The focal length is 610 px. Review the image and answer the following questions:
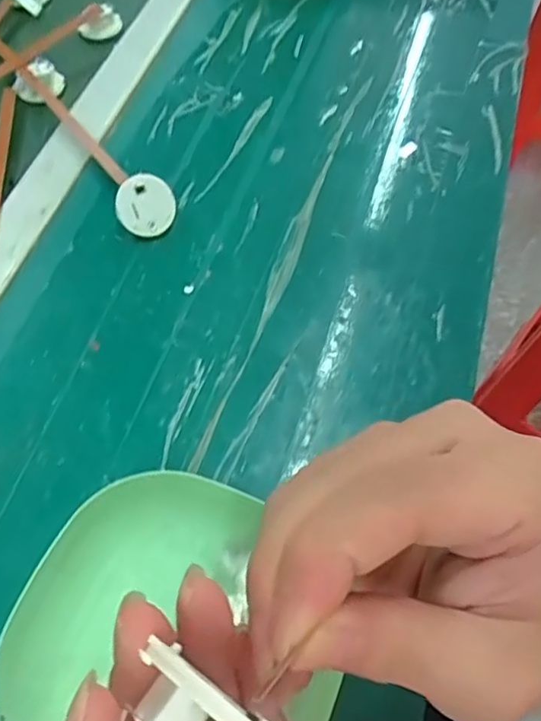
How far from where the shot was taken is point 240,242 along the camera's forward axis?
0.423 meters

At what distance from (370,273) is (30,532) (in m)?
0.264

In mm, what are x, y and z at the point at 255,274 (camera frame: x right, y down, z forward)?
(-10, -56, 411)

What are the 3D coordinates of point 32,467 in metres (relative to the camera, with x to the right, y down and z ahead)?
(-0.131, 0.059, 0.326)

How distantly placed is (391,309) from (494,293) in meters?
1.069

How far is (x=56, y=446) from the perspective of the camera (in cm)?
33.4

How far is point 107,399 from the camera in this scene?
13.88 inches

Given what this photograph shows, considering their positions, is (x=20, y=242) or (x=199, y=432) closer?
(x=199, y=432)

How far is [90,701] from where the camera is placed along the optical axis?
0.355 ft

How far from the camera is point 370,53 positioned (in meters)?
0.556

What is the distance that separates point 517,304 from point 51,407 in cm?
123.9

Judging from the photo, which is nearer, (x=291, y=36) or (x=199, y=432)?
(x=199, y=432)

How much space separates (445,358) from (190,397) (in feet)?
0.522

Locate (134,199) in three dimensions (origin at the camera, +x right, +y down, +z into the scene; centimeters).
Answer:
(-9.2, -10.7, 41.5)

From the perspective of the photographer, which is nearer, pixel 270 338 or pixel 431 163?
pixel 270 338

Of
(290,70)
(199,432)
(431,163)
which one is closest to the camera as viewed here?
(199,432)

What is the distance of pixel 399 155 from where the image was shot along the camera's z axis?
1.623ft

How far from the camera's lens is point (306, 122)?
1.668 feet

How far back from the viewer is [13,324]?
380mm

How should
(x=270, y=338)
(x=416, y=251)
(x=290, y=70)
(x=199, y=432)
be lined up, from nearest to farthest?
(x=199, y=432) < (x=270, y=338) < (x=416, y=251) < (x=290, y=70)

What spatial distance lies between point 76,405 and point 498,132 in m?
0.386

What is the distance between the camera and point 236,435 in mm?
344

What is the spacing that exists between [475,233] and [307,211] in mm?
118
